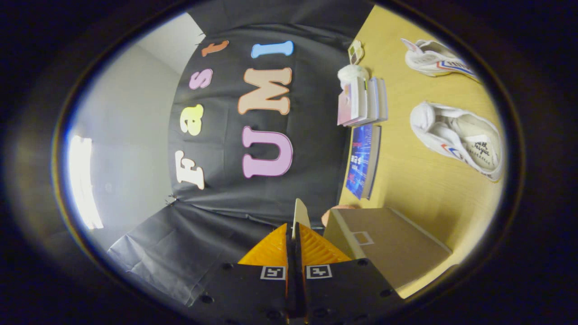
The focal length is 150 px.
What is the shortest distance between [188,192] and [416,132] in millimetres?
1440

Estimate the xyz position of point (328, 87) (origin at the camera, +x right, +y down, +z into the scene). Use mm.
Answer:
(210, -538, 728)

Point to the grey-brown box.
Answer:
(393, 244)

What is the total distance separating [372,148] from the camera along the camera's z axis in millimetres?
412

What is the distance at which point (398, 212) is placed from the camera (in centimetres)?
28.1

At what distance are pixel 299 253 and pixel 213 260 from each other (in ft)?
2.79

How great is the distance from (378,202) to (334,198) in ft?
1.67

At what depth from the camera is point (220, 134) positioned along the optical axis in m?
0.86

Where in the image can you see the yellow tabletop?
[420,189]

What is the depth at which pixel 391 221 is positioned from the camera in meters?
0.23

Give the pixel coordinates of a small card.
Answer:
(355, 52)

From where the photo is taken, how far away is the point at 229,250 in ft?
2.23

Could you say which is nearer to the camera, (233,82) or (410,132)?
(410,132)

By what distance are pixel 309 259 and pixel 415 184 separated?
30.9 cm

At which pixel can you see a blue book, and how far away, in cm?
[364, 160], 45.8 cm

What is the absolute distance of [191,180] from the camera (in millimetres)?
980

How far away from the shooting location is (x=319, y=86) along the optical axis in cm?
73.1

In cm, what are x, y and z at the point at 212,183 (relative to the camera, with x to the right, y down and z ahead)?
(-58.4, 12.8, 96.0)

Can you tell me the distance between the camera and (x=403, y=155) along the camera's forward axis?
0.975 ft

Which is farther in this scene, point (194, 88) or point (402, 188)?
point (194, 88)

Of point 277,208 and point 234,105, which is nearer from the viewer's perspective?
point 234,105
